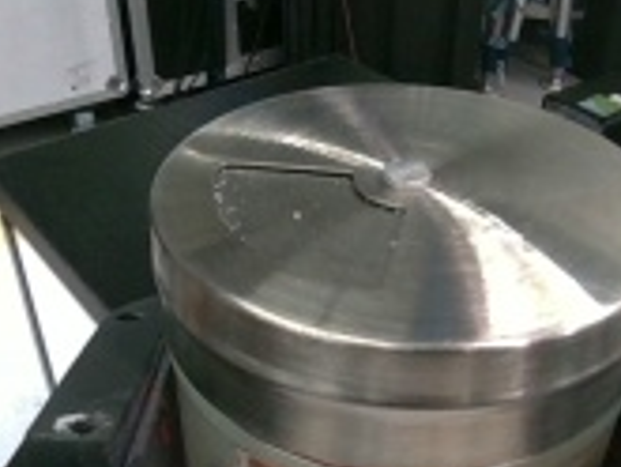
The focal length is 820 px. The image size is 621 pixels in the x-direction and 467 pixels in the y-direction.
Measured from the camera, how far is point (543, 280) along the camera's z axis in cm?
6.1

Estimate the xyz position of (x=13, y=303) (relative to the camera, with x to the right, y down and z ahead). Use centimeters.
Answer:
(-22.7, 5.4, 62.1)

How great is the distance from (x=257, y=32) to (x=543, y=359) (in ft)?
7.541

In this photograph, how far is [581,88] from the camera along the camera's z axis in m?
1.703

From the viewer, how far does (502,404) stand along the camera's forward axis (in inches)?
2.26

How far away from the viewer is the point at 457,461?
0.059 meters

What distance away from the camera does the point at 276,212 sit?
6.9cm

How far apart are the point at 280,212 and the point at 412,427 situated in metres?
0.022

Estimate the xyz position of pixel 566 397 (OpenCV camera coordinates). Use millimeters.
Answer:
(19, 12, 60)

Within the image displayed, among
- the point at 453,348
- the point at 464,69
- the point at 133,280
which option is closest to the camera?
the point at 453,348

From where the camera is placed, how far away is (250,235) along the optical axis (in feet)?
0.217

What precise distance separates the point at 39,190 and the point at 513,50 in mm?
2539

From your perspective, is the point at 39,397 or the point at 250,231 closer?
the point at 250,231

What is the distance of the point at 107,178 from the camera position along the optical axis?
34.6 centimetres

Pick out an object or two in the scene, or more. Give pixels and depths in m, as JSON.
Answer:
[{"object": "shaker jar", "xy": [397, 423], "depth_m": 0.057}]

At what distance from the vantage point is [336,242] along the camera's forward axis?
6.5cm

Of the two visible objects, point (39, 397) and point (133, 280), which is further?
point (39, 397)
